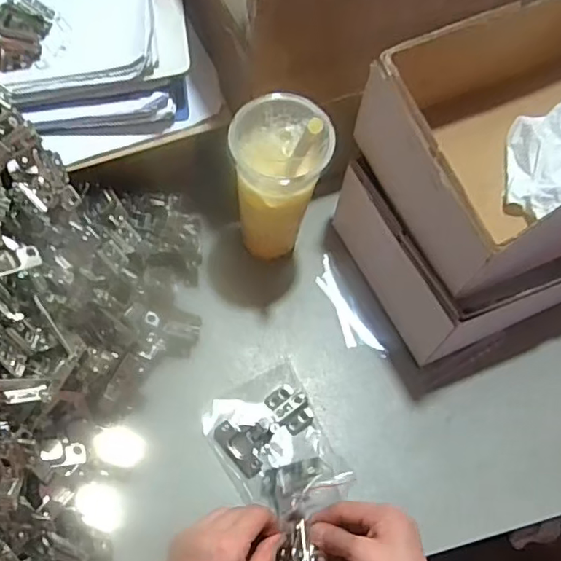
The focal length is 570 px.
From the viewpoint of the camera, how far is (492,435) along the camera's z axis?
590 mm

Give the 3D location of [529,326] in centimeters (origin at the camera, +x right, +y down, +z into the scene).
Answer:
(26.8, 5.8, 65.0)

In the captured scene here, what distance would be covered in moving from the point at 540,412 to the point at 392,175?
0.950 ft

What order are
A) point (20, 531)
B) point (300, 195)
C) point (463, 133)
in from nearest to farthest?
point (20, 531), point (300, 195), point (463, 133)

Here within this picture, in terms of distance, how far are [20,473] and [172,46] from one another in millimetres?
417

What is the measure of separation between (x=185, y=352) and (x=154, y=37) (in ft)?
0.973

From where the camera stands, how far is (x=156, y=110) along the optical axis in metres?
0.588

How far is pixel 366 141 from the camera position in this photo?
23.48 inches

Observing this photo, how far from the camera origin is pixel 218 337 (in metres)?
0.611

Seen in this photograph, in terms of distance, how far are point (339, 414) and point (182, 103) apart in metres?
0.353

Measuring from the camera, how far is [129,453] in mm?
524

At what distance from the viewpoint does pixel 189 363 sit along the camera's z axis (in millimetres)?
590

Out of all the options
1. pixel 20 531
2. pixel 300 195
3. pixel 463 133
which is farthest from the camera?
pixel 463 133

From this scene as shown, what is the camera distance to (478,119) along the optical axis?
2.142ft

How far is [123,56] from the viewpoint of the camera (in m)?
0.580

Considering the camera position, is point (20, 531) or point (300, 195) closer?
point (20, 531)

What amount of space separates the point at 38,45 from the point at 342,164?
0.313 metres

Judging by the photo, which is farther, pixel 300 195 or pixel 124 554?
pixel 300 195

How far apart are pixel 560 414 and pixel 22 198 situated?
57.5 centimetres

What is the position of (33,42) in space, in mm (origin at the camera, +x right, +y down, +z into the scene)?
(-238, -215, 587)

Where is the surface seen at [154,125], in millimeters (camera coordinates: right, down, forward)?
(-126, -140, 591)

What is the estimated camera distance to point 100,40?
598 mm
